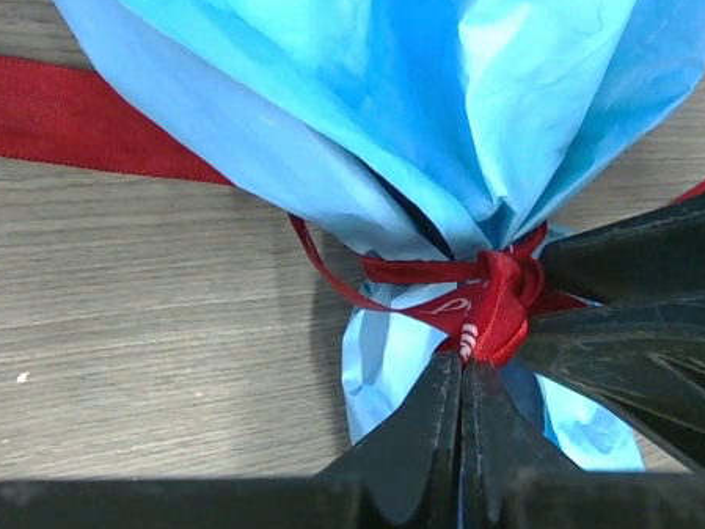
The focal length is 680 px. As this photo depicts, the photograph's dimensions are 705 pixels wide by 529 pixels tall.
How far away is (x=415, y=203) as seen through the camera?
156mm

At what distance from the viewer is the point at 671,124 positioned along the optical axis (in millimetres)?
270

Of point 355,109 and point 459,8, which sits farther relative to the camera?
point 355,109

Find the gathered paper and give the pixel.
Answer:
(432, 32)

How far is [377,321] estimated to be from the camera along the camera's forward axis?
0.669 feet

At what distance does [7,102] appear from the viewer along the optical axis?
0.186 meters

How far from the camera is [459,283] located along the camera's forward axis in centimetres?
17.0

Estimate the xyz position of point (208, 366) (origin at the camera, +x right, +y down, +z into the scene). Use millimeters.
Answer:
(-43, 32, 219)

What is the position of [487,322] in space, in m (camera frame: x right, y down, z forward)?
(0.031, 0.013, 0.151)

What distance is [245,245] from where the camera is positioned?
0.707 feet

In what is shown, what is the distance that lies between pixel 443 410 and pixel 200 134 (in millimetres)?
84

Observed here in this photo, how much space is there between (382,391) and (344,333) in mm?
26

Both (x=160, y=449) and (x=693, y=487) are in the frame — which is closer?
(x=693, y=487)

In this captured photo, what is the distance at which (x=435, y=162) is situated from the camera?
160mm

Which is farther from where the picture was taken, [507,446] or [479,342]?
[479,342]

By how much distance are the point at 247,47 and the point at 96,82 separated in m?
0.068

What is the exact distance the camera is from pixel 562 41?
14.6cm

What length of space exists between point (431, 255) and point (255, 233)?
0.216 ft
